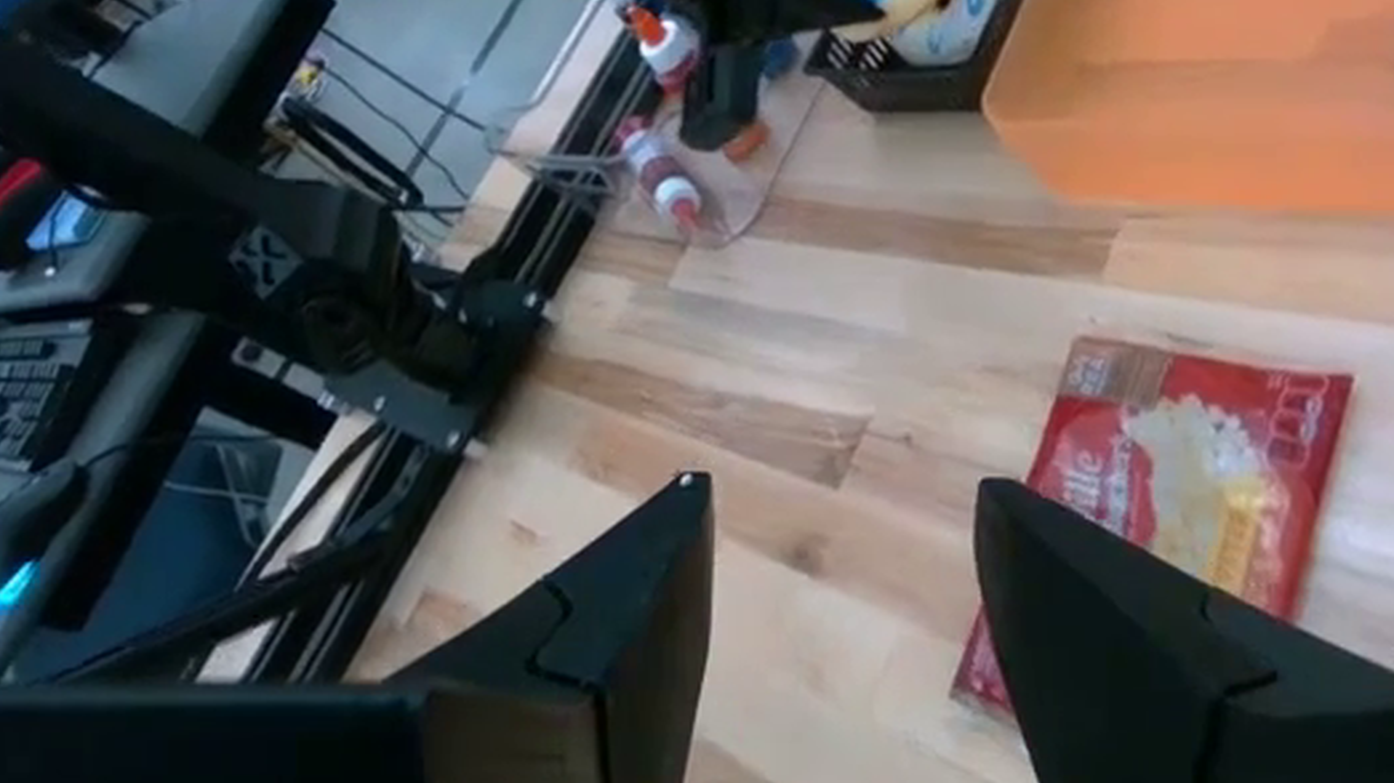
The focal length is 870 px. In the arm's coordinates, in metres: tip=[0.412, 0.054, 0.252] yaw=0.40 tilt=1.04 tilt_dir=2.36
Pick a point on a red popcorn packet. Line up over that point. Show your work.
Red popcorn packet: pixel (1187, 438)
Spot straight below the gripper: (1216, 763)
Gap right in the picture ≈ 0.021 m, ignoring height (the point only appears left of the landing spot because of the viewpoint)
Gap up in the picture ≈ 0.112 m
Picture right, in the arm's axes = (cos(yaw), sin(yaw)) = (cos(0.40), sin(0.40)) = (0.921, 0.389)
Picture up, in the arm's axes = (-sin(yaw), cos(yaw)) = (-0.389, 0.921)
Move = gap right × picture right + gap up × picture up = 0.021 × (0.921, 0.389) + 0.112 × (-0.389, 0.921) = (-0.024, 0.111) m
Goal = tip + move = (0.412, 0.054) + (-0.024, 0.111) = (0.388, 0.165) m
Length of the move = √((-0.024)² + 0.111²) = 0.114 m
Lined up already (within 0.02 m)? 0.114 ≥ 0.02, so no
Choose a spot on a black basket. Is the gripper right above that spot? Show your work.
Black basket: pixel (891, 89)
Spot straight below the gripper: (1216, 763)
Gap right in the picture ≈ -0.074 m
Gap up in the picture ≈ 0.352 m
Picture right, in the arm's axes = (cos(yaw), sin(yaw)) = (cos(0.40), sin(0.40)) = (0.921, 0.389)
Picture up, in the arm's axes = (-sin(yaw), cos(yaw)) = (-0.389, 0.921)
Move = gap right × picture right + gap up × picture up = -0.074 × (0.921, 0.389) + 0.352 × (-0.389, 0.921) = (-0.205, 0.295) m
Goal = tip + move = (0.412, 0.054) + (-0.205, 0.295) = (0.207, 0.349) m
Length of the move = √((-0.205)² + 0.295²) = 0.359 m
Lined up (within 0.02 m)? 0.359 ≥ 0.02, so no
